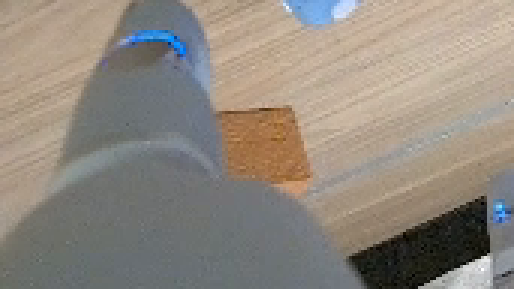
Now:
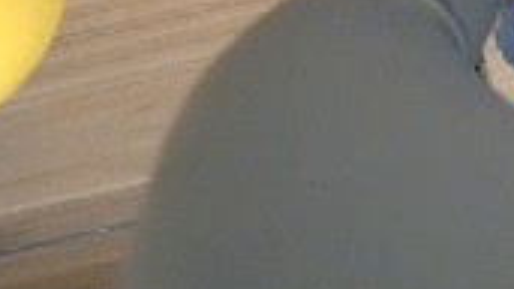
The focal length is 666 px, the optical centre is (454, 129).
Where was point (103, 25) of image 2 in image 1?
out of view
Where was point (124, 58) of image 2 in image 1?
[10, 143]
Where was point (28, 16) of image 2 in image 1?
out of view
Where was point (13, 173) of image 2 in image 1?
out of view
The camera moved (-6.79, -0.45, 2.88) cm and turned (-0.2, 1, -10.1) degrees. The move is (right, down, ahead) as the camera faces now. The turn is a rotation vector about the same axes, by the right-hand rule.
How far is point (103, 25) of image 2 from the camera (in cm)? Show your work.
Same point in image 1: out of view, so can't triangulate
Depth by eye: about 23.0 cm
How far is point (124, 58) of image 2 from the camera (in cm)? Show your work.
Same point in image 1: (10, 143)
Lens distortion: small, but non-square pixels can throw off triangulation
Depth by eye: about 25.2 cm
